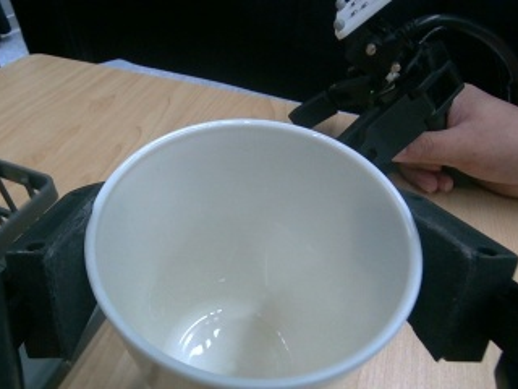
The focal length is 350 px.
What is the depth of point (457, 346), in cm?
7.2
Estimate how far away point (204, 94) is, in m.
0.40
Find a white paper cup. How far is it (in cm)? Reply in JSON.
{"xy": [253, 252], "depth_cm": 12.2}
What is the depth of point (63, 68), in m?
0.45
